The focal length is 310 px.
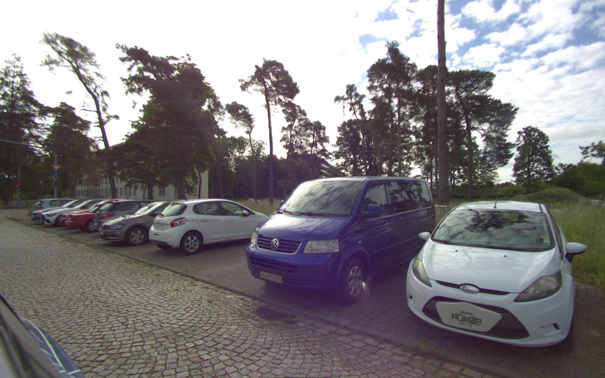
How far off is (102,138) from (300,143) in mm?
37281

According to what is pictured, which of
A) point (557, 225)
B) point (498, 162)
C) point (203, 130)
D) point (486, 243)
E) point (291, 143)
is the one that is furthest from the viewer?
point (291, 143)

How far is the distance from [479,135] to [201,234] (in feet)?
149

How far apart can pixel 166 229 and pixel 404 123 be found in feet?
141

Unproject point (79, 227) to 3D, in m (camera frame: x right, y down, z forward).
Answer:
(-9.60, 1.72, 13.85)

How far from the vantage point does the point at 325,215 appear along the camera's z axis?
4.89 metres

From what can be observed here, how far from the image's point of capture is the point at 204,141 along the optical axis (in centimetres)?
2675

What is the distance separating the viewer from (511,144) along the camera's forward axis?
4090 centimetres

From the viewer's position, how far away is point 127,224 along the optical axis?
10.1 m

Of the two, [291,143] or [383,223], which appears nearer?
[383,223]

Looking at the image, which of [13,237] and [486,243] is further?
[13,237]

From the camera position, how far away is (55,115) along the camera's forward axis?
172 ft

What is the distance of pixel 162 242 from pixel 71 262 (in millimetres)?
2123

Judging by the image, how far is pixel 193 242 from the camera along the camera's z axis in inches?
341

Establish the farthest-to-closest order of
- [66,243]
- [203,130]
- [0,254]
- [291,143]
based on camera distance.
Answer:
[291,143] > [203,130] > [66,243] > [0,254]

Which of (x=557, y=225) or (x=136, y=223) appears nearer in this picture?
(x=557, y=225)

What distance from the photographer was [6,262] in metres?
7.45

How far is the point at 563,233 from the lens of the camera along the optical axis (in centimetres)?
375

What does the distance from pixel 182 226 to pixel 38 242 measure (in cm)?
724

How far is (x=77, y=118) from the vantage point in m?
38.3

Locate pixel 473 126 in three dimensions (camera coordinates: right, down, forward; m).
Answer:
(23.13, -7.92, 41.35)

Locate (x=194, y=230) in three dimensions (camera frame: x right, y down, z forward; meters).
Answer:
(-2.81, 1.13, 8.58)

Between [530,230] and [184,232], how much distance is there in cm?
763
